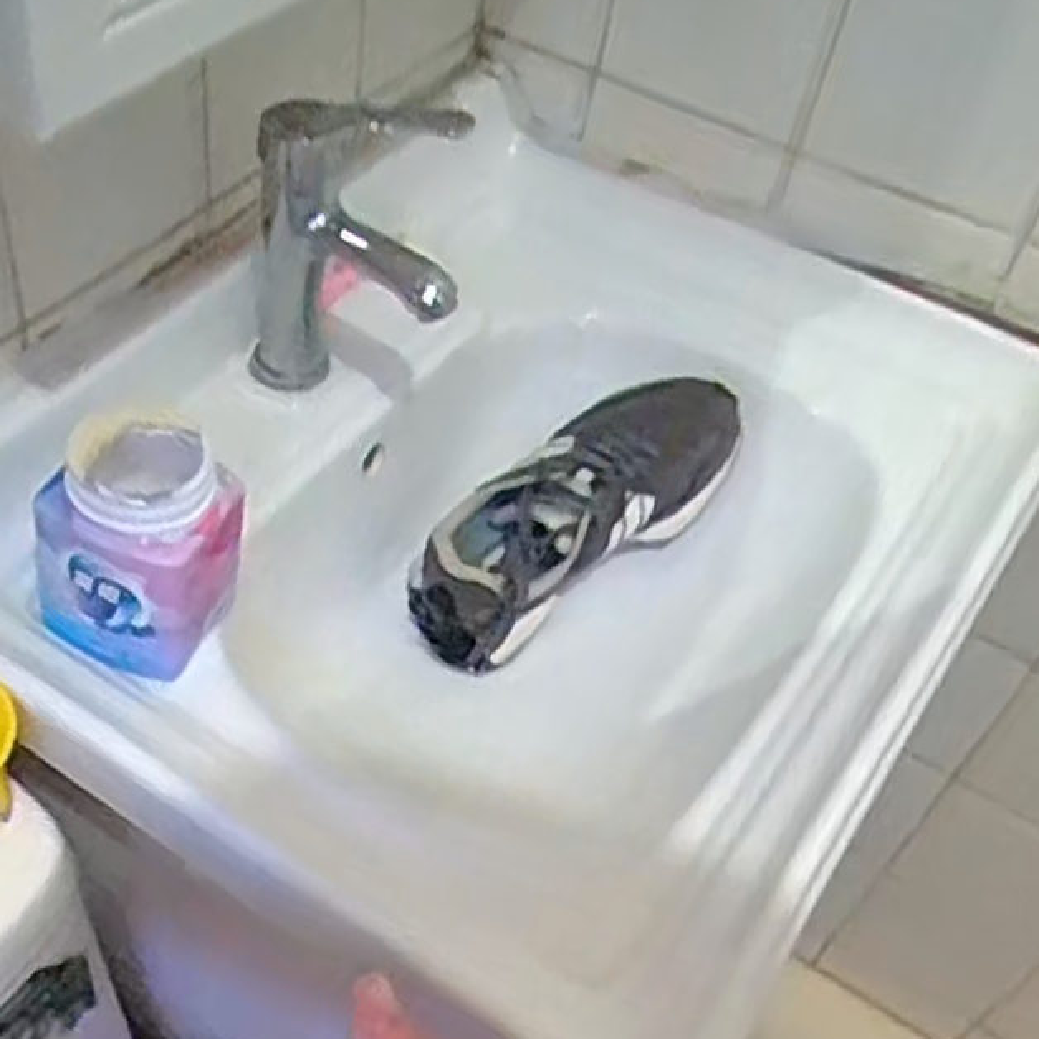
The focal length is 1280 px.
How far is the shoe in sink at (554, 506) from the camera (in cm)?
85.2
